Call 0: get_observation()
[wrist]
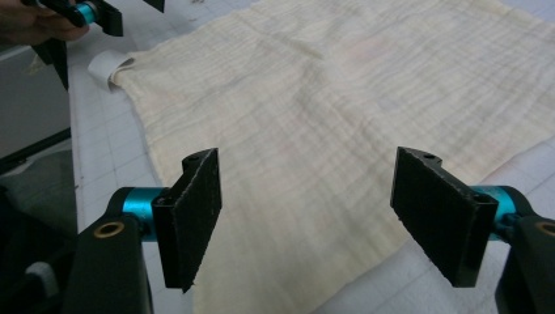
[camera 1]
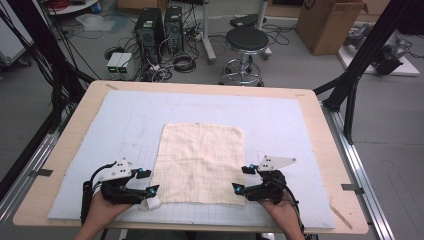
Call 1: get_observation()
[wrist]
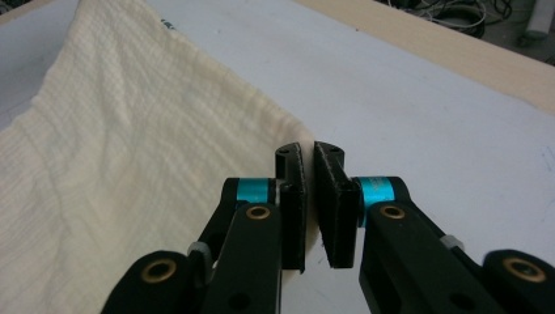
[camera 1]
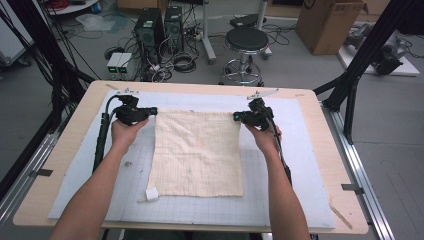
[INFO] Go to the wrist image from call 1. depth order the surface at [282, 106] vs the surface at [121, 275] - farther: the surface at [282, 106]
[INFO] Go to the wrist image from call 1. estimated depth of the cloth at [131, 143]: 9 in
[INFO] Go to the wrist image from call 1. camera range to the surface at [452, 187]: 7 in
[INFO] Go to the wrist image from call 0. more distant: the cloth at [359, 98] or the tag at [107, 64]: the tag
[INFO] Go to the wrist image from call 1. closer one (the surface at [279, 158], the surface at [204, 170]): the surface at [279, 158]
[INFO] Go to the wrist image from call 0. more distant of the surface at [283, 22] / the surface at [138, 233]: the surface at [283, 22]
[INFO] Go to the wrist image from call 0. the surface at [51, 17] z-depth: 11 in
